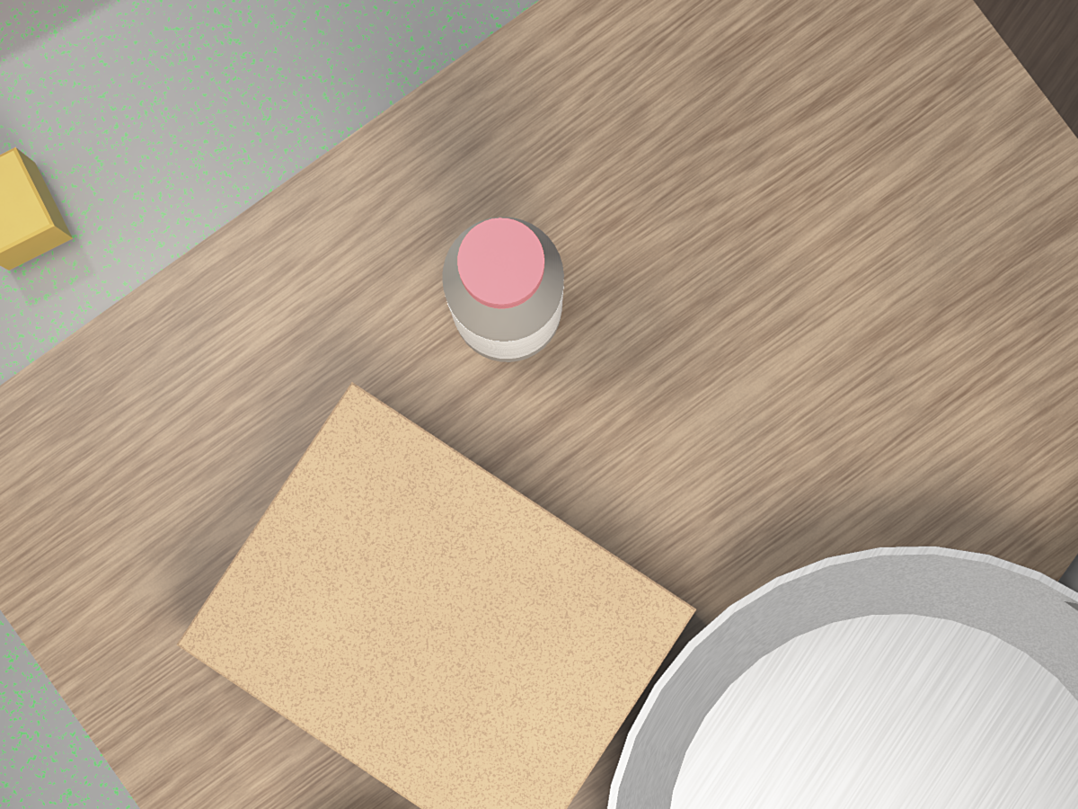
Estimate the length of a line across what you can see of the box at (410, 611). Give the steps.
Actual size ≈ 15.9 cm
Edges: (263, 514), (609, 742)
Apparent size = √((609 − 263)² + (742 − 514)²) = 414 px
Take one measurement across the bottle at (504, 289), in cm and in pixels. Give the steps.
Actual size ≈ 4.3 cm
Edges: (449, 308), (562, 270)
Apparent size = √((562 − 449)² + (308 − 270)²) = 119 px
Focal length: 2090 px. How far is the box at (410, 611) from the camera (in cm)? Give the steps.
Distance = focal length × actual size / apparent size = 2090 × 15.9 / 414 = 80.3 cm
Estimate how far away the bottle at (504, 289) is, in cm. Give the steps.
Distance = focal length × actual size / apparent size = 2090 × 4.3 / 119 = 75.5 cm
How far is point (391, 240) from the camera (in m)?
0.857
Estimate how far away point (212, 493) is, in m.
0.849
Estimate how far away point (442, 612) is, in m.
0.802
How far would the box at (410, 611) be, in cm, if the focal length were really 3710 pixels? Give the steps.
Distance = focal length × actual size / apparent size = 3710 × 15.9 / 414 = 142.5 cm
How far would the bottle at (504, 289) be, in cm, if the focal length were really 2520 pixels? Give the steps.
Distance = focal length × actual size / apparent size = 2520 × 4.3 / 119 = 91.1 cm
